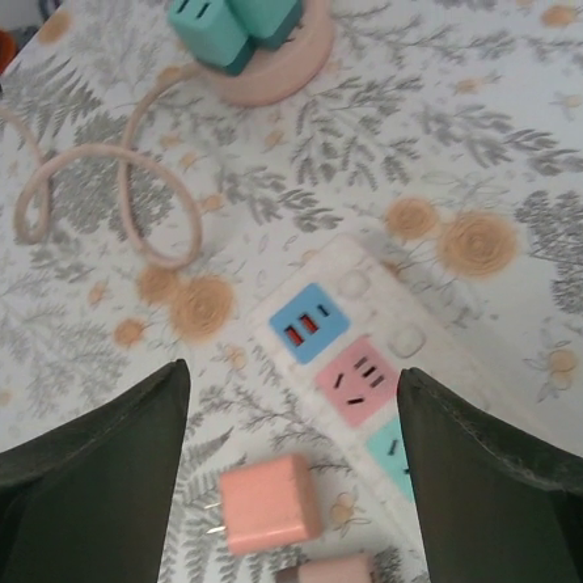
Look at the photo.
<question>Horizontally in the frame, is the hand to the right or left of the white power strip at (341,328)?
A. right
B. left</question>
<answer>B</answer>
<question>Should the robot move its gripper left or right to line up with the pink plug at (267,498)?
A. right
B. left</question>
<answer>B</answer>
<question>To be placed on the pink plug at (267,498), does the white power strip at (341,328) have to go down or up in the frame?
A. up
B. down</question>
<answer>B</answer>
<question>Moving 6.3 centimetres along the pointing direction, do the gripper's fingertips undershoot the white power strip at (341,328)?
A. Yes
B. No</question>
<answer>A</answer>
